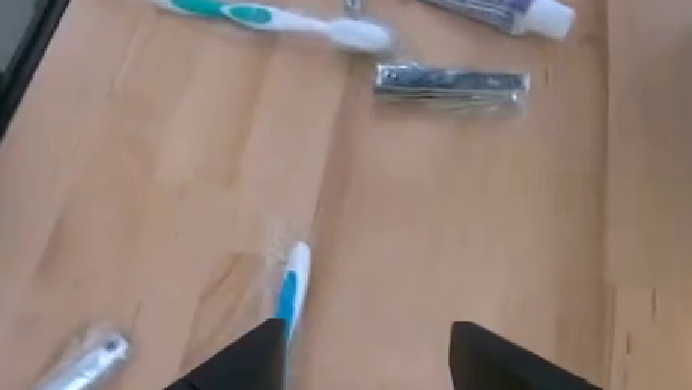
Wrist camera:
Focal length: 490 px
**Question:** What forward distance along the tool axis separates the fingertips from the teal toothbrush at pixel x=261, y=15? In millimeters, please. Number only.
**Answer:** 216

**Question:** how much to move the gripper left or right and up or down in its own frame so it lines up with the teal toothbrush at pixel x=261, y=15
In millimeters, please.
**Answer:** left by 52, up by 86

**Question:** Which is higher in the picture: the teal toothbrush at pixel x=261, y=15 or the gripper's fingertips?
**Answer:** The teal toothbrush at pixel x=261, y=15

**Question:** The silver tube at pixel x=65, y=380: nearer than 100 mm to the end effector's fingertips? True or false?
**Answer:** False

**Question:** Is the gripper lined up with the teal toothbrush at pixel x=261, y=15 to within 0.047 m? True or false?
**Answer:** False

